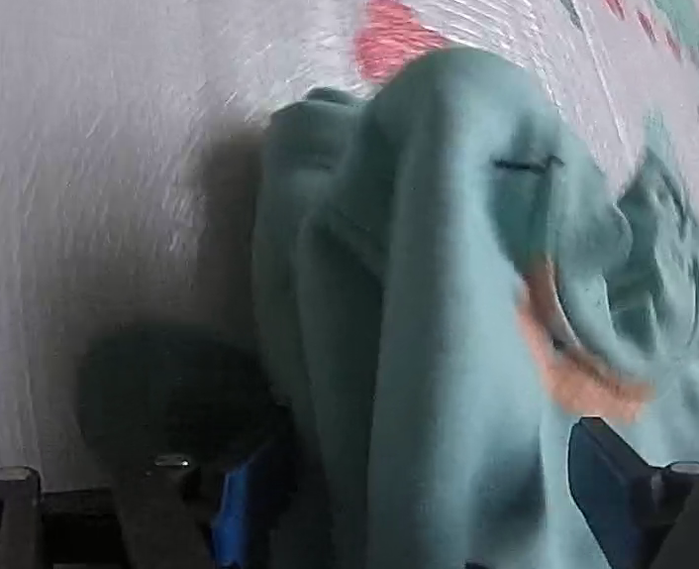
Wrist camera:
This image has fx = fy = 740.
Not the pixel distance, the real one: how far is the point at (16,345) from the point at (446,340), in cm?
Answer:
8.5 centimetres or so.
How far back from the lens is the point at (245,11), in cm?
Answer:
Roughly 20.6 centimetres from the viewpoint.
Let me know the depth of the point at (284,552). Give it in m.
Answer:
About 0.141 metres from the camera.
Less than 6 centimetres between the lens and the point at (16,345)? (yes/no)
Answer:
no
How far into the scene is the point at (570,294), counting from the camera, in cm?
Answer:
Approximately 16.4 centimetres.
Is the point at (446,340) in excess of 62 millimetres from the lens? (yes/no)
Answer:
yes
